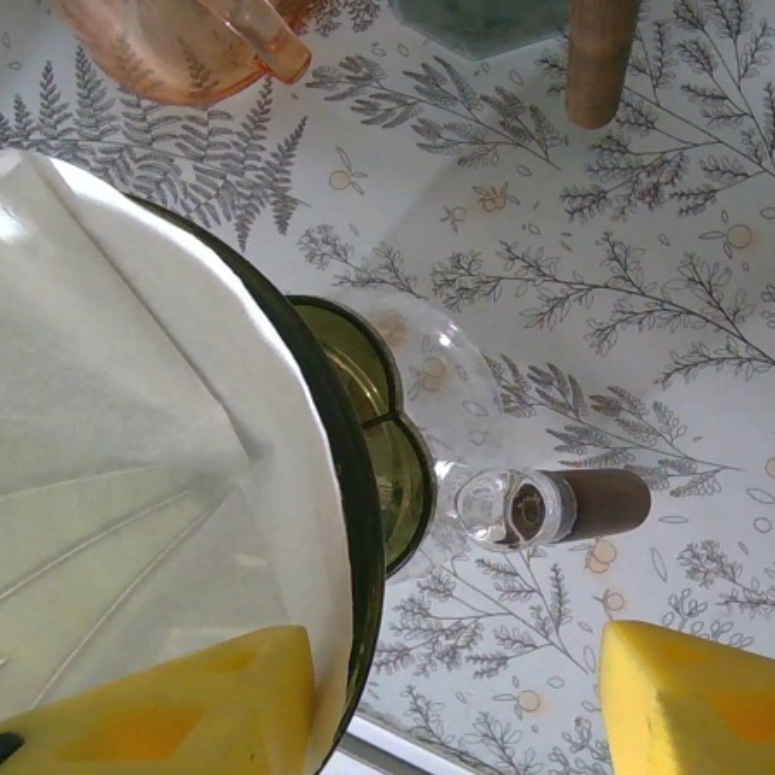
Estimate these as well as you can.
> Suppose someone insists the filter is not farther from the camera than the brown handle. Are they wrong or right?
right
> To carry something from the filter over to the brown handle, which direction in the camera image does the arm travel, left or right?
right
> Suppose the brown handle leans over sideways onto the filter. Which side of the brown handle should be propped, right or left, camera's view?
left
> If the orange-tinted dripper and the filter swapped places, would the orange-tinted dripper look bigger to the camera afterward?
yes
> Judging sizes from this photo as if everything were the same distance away, would you overestimate or underestimate the size of the brown handle relative to the orange-tinted dripper?
overestimate
